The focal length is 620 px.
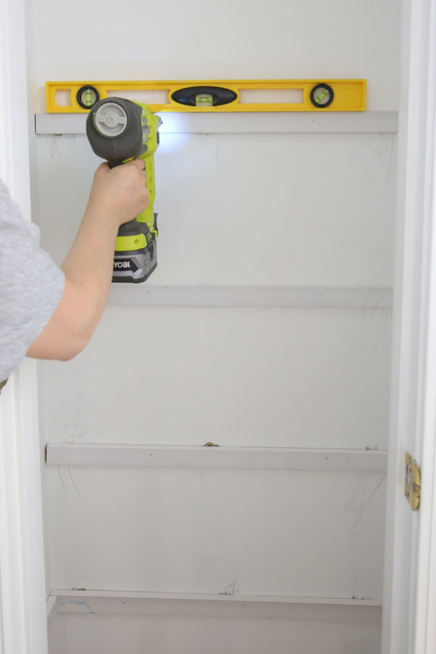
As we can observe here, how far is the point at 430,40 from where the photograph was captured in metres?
0.76

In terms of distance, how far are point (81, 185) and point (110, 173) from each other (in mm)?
604

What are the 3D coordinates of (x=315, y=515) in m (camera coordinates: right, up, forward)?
(0.29, -0.56, 1.84)

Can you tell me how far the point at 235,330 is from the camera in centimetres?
178

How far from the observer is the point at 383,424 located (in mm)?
1795

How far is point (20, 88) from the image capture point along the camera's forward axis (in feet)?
3.21

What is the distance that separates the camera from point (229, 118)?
1.67 m

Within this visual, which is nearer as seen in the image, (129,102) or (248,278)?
(129,102)

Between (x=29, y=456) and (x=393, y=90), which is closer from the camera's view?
(x=29, y=456)

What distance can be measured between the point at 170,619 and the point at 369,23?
1.79 meters

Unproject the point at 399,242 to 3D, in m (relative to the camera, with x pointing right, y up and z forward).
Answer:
(0.26, 0.12, 0.88)

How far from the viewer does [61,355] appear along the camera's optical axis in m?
0.84

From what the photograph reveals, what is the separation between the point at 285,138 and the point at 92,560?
135 centimetres

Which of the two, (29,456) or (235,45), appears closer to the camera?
(29,456)

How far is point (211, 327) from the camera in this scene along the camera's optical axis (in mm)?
1783

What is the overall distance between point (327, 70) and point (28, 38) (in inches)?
31.1

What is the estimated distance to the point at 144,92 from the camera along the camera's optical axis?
167 cm

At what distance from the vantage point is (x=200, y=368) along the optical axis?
5.92 ft

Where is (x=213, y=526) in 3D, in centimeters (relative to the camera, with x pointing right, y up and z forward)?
(-1, -59, 186)

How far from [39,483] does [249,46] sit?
124 centimetres

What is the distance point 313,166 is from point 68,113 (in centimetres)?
68
